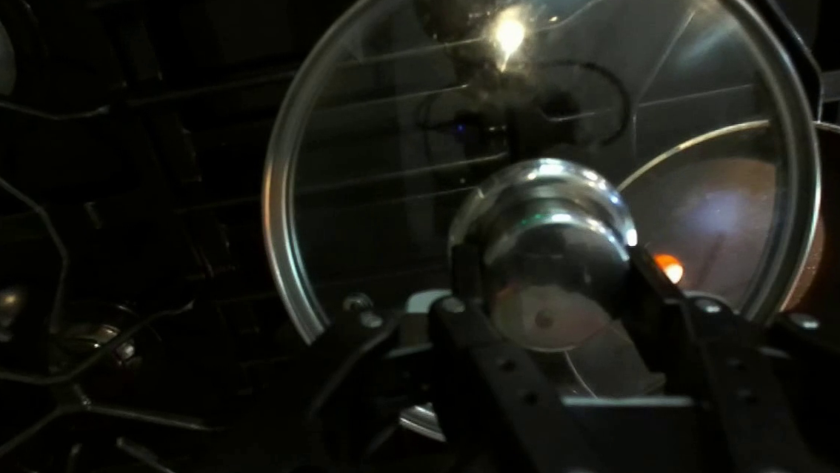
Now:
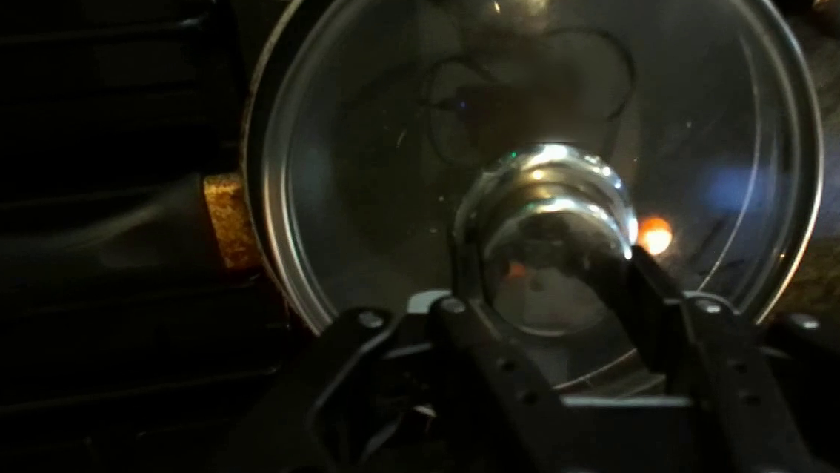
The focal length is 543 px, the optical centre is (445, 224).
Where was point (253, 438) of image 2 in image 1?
on the gripper
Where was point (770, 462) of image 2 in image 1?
on the gripper
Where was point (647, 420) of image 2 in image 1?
on the gripper
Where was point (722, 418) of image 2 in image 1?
on the gripper
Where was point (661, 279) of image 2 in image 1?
on the gripper
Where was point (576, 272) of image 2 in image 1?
moved
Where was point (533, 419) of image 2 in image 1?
on the gripper
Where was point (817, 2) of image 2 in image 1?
out of view
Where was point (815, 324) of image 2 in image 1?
on the gripper
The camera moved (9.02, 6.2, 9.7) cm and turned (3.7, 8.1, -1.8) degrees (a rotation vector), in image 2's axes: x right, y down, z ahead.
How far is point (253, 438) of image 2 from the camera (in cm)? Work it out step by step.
Same point in image 1: it moves with the camera, so can't triangulate
Depth ~ 8.5 cm
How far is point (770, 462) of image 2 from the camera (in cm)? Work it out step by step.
Same point in image 1: it moves with the camera, so can't triangulate
Depth ~ 7.3 cm
